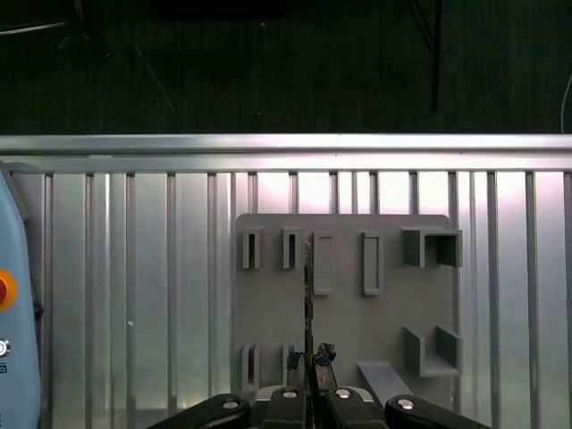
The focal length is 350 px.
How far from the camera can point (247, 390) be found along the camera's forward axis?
315 mm

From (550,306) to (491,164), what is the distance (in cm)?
15.4

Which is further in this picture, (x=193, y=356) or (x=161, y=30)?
(x=161, y=30)

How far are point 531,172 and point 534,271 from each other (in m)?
0.100

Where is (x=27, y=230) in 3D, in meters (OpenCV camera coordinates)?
(-0.248, 0.012, 0.336)

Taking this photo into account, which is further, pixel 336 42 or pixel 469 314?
pixel 336 42

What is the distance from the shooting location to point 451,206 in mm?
351

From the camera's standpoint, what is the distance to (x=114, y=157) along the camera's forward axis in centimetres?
34.4

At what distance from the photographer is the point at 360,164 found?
1.148ft

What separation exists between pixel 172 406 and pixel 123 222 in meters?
0.184

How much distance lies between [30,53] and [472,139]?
1.383m

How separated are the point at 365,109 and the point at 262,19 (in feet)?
1.511

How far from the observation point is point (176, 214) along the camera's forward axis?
13.53 inches

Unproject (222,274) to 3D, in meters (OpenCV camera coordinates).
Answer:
(-0.062, 0.055, 0.343)

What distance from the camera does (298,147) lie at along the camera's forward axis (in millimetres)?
348

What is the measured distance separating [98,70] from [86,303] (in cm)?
108.6

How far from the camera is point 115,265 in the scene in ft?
1.116

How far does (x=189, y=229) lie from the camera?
0.343 m

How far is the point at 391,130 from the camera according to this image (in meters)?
1.173

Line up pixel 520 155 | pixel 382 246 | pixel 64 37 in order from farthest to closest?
pixel 64 37
pixel 520 155
pixel 382 246

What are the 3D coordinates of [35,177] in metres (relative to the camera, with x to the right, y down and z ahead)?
(-0.243, -0.039, 0.339)

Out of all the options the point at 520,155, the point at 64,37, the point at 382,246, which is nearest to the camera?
the point at 382,246

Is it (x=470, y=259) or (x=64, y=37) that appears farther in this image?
(x=64, y=37)
